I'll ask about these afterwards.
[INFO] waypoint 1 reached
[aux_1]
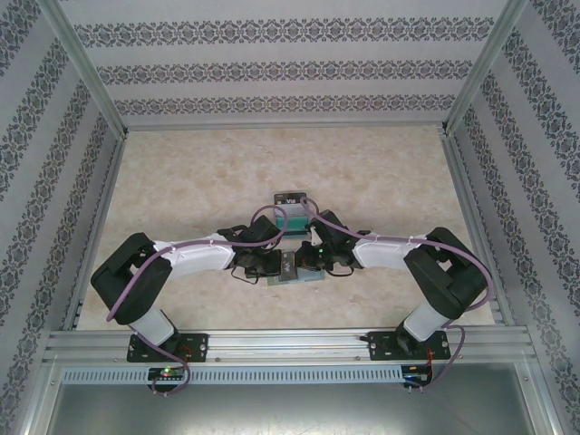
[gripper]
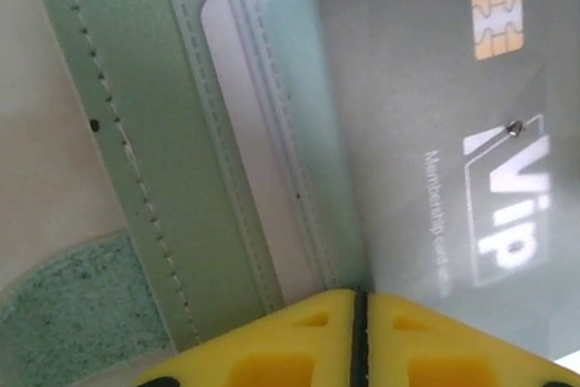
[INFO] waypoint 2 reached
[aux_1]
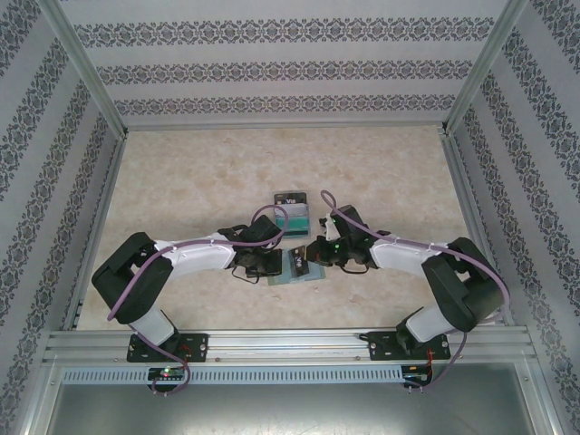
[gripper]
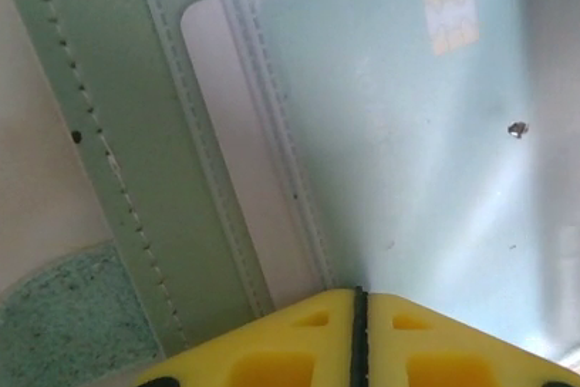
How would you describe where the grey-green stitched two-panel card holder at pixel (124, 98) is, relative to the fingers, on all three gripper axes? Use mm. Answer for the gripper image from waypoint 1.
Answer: 30 left, 43 up, 5 back
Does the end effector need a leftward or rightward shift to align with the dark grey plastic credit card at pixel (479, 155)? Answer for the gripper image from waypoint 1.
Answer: right
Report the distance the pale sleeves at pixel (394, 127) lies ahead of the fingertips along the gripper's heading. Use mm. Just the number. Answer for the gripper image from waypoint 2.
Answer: 6
